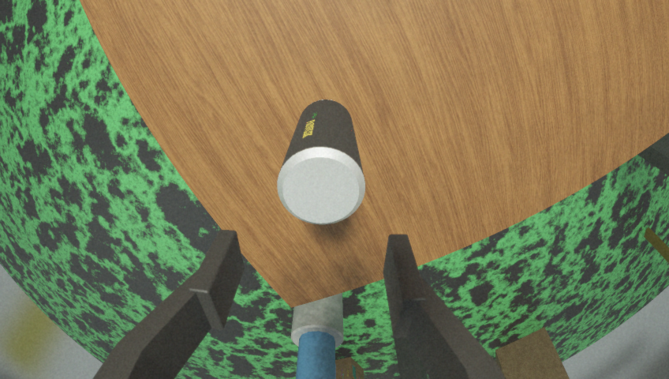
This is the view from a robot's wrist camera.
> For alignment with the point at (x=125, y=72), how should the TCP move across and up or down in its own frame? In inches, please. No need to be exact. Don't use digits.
nine inches to the left, three inches up
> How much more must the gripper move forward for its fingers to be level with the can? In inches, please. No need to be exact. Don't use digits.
two inches
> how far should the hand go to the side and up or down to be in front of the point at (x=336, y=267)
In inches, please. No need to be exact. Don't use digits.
zero inches to the right, seven inches down
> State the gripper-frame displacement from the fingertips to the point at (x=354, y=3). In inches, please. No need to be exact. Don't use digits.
one inch to the right, five inches up, seven inches forward
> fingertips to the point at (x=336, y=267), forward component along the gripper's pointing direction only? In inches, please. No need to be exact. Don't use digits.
seven inches
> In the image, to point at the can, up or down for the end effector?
up
